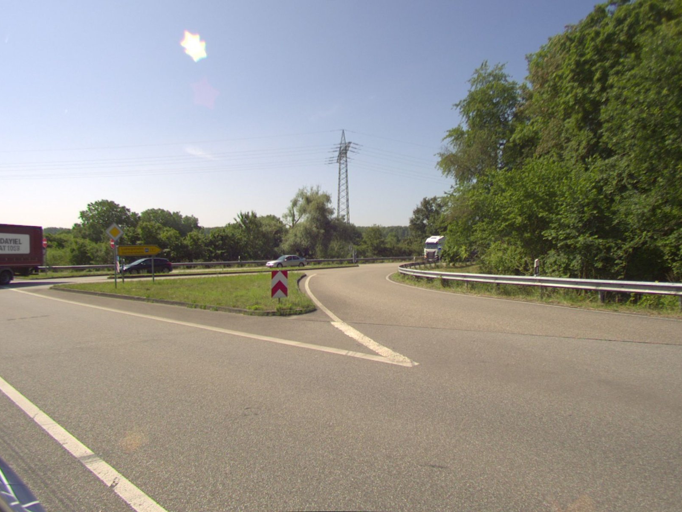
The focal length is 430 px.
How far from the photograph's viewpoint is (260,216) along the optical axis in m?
66.4

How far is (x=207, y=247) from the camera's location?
56.6 meters

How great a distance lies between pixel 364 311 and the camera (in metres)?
11.8

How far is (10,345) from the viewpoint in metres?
7.50

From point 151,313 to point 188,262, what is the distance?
49.4 m

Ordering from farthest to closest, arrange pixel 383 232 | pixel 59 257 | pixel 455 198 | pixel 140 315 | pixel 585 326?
pixel 383 232
pixel 59 257
pixel 455 198
pixel 140 315
pixel 585 326

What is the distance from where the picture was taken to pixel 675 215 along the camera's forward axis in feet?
52.6

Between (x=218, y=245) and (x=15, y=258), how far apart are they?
31.4 metres

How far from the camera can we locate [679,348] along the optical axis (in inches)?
265

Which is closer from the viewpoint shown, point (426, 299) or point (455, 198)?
point (426, 299)

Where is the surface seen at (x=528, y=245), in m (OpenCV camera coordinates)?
(11.66, -0.62, 26.66)

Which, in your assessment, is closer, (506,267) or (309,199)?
(506,267)

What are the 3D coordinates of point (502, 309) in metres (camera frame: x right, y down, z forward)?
(4.55, 1.46, 12.09)

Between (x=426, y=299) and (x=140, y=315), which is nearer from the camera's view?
(x=140, y=315)

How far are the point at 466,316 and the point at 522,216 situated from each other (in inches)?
541

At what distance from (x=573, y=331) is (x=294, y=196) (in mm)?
65384

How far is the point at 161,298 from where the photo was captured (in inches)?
586

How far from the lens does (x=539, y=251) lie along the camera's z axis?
2444cm

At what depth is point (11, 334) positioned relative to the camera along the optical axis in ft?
28.7

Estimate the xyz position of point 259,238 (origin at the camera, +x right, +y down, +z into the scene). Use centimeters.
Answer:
(-1186, -251, 6155)

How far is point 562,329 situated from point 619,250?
11268 millimetres

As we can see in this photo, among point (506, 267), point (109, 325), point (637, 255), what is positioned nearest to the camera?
point (109, 325)

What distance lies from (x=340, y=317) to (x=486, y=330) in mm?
3612
